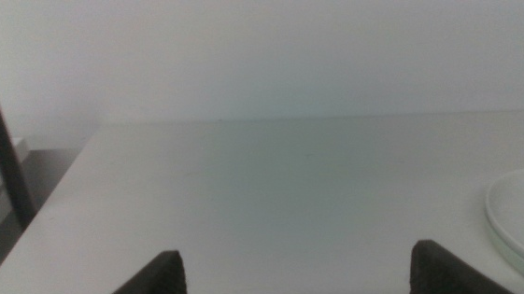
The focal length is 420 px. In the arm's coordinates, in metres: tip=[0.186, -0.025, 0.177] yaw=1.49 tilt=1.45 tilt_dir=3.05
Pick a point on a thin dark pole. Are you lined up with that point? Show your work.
Thin dark pole: pixel (5, 155)
Spot straight below the gripper: below the picture
Gap right in the picture ≈ -0.264 m
Gap up in the picture ≈ 0.271 m
Picture right, in the arm's axes = (cos(yaw), sin(yaw)) = (cos(1.49), sin(1.49)) = (0.081, 0.997)
Picture up, in the arm's axes = (-sin(yaw), cos(yaw)) = (-0.997, 0.081)
Move = gap right × picture right + gap up × picture up = -0.264 × (0.081, 0.997) + 0.271 × (-0.997, 0.081) = (-0.292, -0.241) m
New position = tip + move = (0.186, -0.025) + (-0.292, -0.241) = (-0.106, -0.266) m
Length of the move = √((-0.292)² + (-0.241)²) = 0.379 m
Lined up (within 0.02 m)? 0.379 ≥ 0.02, so no
